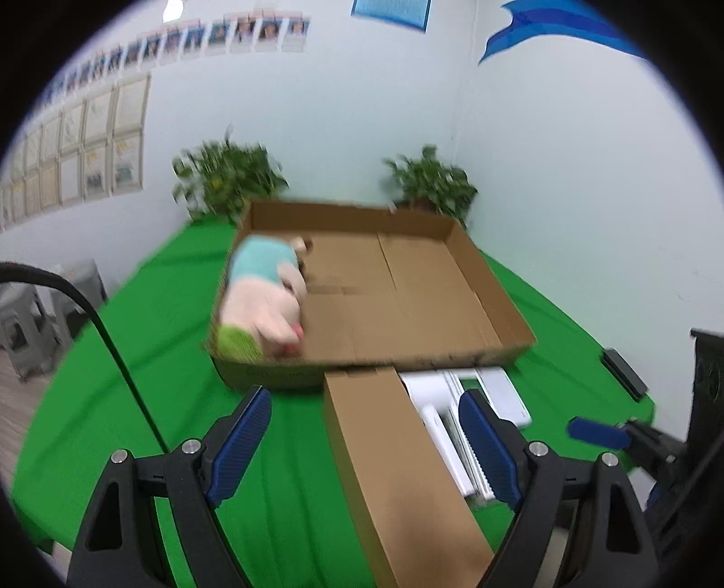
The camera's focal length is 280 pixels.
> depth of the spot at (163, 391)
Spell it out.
Twenty-seven centimetres.
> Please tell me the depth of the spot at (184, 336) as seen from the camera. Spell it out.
Thirty-six centimetres.
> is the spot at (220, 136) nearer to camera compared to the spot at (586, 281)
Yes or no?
No.
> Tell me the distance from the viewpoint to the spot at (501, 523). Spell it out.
Twenty centimetres.
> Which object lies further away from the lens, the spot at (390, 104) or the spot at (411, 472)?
The spot at (390, 104).
